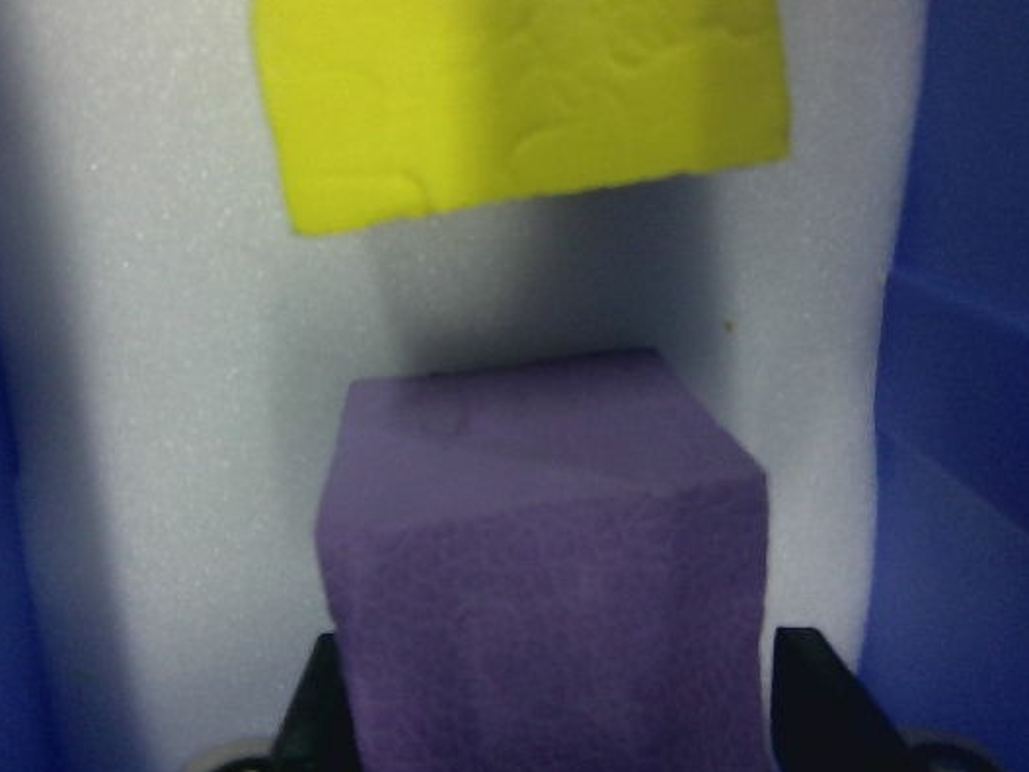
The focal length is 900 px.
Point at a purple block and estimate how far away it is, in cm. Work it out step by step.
Position in the image: (548, 601)
Opposite edges: (325, 592), (765, 583)
Span in the image = √((765 − 325)² + (592 − 583)²) = 440 px
Real span ≈ 6.2 cm
Distance from the camera = focal length × real span ÷ span in the image = 900 × 6.2 ÷ 440 = 12.7 cm
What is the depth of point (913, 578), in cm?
18.5
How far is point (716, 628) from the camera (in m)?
0.128
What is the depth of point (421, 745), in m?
0.128
